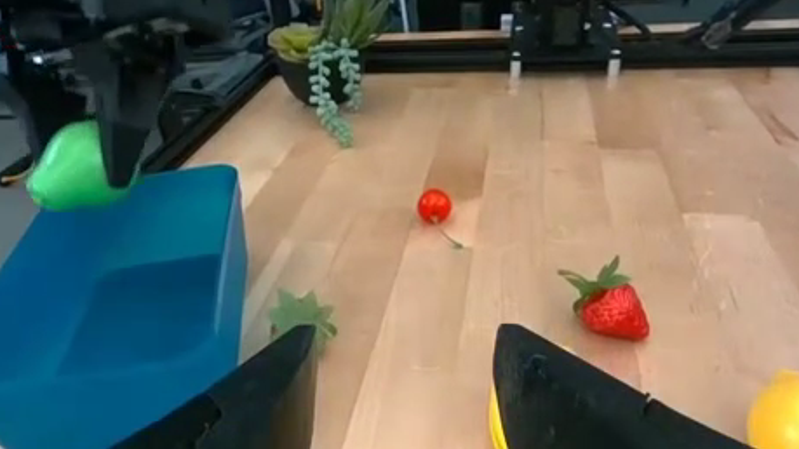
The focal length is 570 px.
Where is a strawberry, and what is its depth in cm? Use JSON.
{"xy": [606, 307], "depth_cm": 29.8}
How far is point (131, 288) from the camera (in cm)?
38.7
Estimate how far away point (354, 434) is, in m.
0.272
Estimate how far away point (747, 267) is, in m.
0.343
